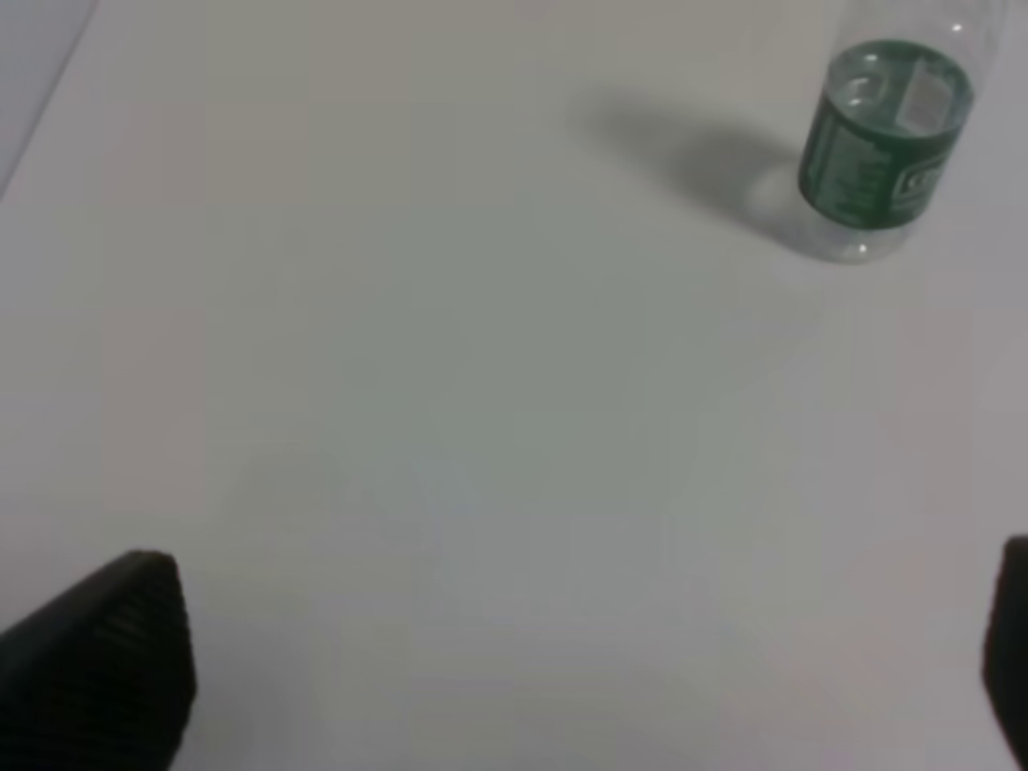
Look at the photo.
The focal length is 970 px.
width of the green label in scene: 5 centimetres
depth of the green label: 40 centimetres
depth at the bottle: 38 centimetres
est. length of the green label: 8 centimetres
